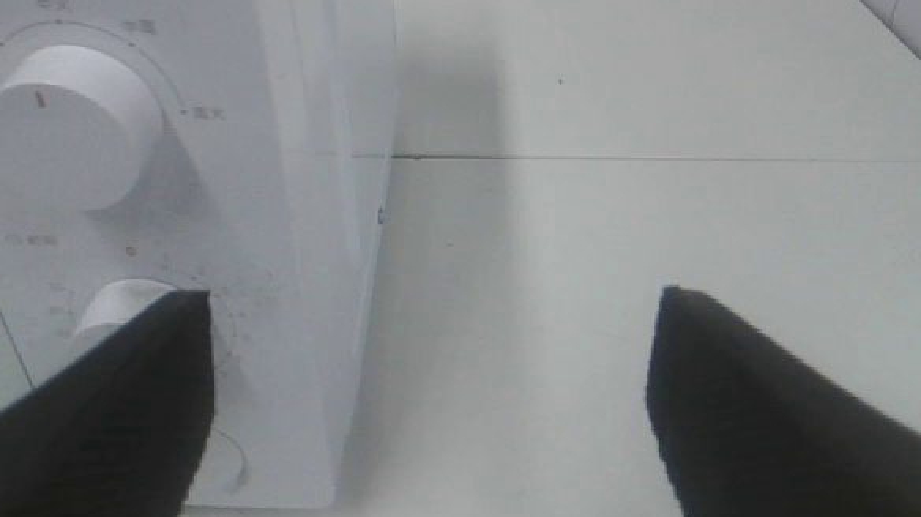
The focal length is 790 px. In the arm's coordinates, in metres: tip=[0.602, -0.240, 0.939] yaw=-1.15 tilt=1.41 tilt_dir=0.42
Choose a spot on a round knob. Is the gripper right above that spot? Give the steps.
Round knob: pixel (73, 125)
Going straight down, the gripper lands: below the image
Offset right in the image ≈ -0.078 m
Offset up in the image ≈ 0.068 m
Image right, in the arm's axes = (cos(yaw), sin(yaw)) = (cos(-1.15), sin(-1.15)) = (0.408, -0.913)
Image up, in the arm's axes = (-sin(yaw), cos(yaw)) = (0.913, 0.408)
Move = offset right · image right + offset up · image up = -0.078 · (0.408, -0.913) + 0.068 · (0.913, 0.408) = (0.030, 0.099) m
Goal = tip + move = (0.602, -0.240) + (0.030, 0.099) = (0.632, -0.141) m
Distance to move = √(0.030² + 0.099²) = 0.103 m
Lined up (within 0.02 m)? 0.103 ≥ 0.02, so no
